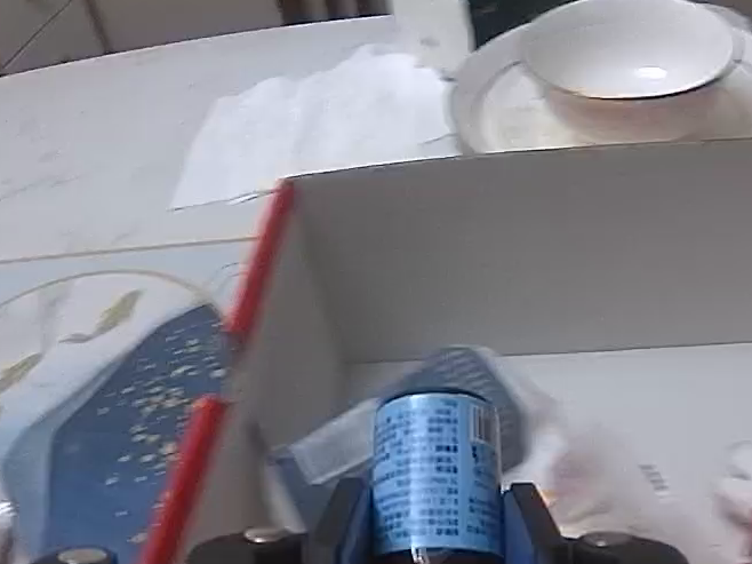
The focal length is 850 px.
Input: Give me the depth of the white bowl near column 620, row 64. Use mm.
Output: 454 mm.
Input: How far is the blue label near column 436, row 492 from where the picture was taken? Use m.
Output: 0.138 m.
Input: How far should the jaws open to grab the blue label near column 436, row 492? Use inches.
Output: 0.8 in.
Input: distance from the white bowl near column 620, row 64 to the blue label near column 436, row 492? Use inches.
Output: 14.5 in.
